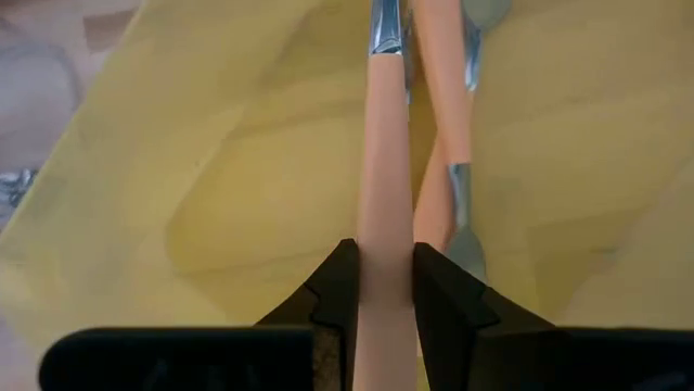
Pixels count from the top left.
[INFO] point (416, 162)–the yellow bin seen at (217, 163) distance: 96 millimetres.
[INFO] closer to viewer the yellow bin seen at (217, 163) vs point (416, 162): Point (416, 162).
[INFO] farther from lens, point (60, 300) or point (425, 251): Point (60, 300).
